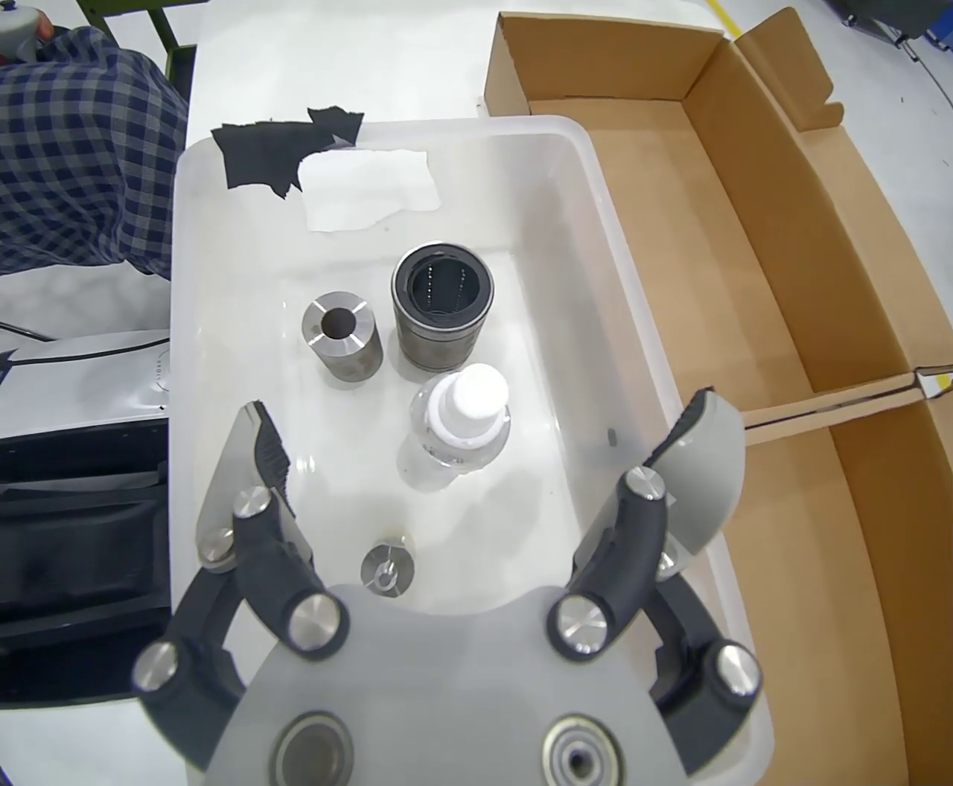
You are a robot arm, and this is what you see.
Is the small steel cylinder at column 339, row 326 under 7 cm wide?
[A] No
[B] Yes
B
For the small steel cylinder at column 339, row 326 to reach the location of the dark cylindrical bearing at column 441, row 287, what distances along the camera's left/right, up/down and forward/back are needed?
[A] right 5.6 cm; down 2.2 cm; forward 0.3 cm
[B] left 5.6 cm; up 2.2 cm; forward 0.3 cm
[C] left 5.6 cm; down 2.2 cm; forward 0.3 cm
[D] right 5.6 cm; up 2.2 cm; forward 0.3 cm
D
